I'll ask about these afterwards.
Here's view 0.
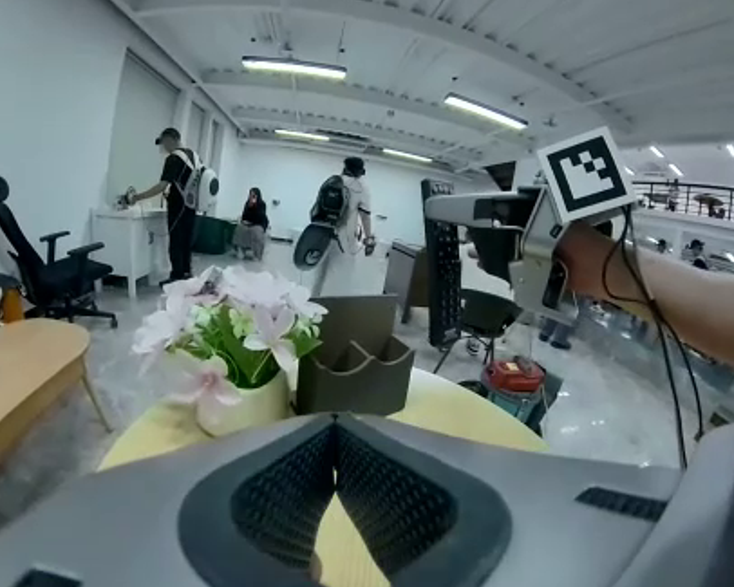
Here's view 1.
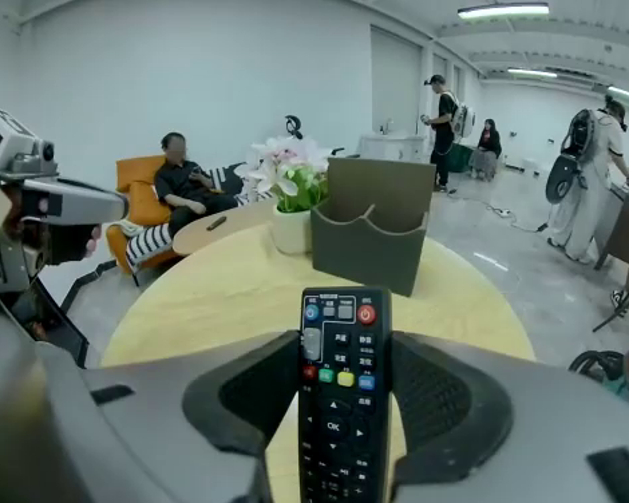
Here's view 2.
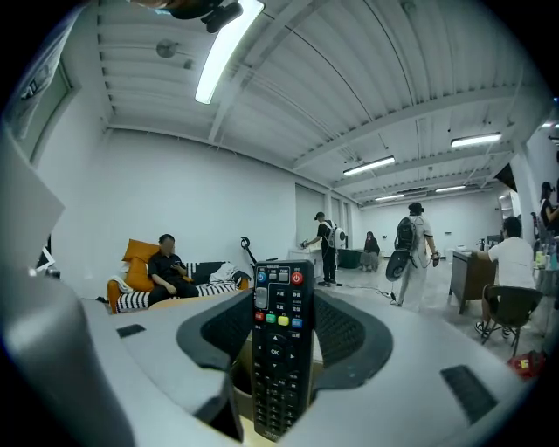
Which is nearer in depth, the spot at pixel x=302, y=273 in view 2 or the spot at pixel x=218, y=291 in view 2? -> The spot at pixel x=302, y=273 in view 2.
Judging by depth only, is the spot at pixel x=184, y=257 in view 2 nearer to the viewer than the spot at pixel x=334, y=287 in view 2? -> Yes.
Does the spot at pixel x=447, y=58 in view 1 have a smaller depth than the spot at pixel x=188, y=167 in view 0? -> No.
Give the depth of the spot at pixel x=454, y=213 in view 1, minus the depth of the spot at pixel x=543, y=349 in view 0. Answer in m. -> -0.79 metres.
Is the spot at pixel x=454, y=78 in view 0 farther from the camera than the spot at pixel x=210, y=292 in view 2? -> Yes.
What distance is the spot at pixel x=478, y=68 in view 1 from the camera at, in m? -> 2.86 metres.
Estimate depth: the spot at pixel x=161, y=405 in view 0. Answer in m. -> 0.28 metres.
